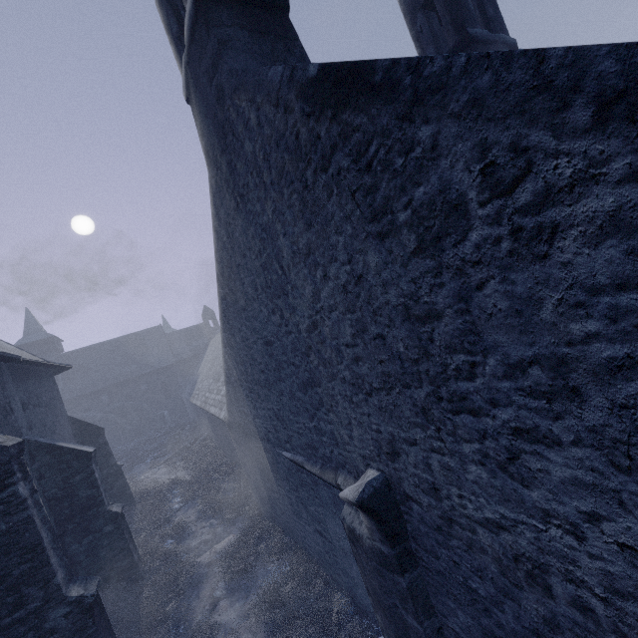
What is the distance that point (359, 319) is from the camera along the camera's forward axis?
293cm

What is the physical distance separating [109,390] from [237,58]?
4582 cm

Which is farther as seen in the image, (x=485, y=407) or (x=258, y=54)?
(x=258, y=54)

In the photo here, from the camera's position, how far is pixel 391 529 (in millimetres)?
3342

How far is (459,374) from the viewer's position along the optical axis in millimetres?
2076

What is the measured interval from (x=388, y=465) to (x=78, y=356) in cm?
5083

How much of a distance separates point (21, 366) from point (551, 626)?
14727mm

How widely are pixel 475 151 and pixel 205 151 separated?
502 cm

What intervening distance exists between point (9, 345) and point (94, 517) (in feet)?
29.8

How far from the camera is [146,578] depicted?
28.9ft

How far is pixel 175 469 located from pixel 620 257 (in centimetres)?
2188

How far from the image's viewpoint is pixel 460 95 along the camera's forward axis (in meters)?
1.56

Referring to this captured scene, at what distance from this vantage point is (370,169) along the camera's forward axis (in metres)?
2.21

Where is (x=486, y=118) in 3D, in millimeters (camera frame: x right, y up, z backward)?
(767, 917, -1457)

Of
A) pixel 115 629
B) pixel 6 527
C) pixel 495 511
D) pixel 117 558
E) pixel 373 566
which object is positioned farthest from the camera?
pixel 117 558

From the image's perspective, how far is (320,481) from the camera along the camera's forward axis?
5434 millimetres

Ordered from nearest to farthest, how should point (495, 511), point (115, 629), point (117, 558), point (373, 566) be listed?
1. point (495, 511)
2. point (373, 566)
3. point (115, 629)
4. point (117, 558)

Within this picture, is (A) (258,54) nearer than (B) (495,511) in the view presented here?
No

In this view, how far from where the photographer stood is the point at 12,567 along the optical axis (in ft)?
16.1

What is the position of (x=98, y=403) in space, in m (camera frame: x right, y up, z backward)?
(-27.25, -10.40, -39.38)

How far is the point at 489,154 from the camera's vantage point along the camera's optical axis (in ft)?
4.90

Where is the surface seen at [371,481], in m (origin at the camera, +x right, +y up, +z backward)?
(0.56, -1.73, -3.39)

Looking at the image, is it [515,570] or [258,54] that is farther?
[258,54]
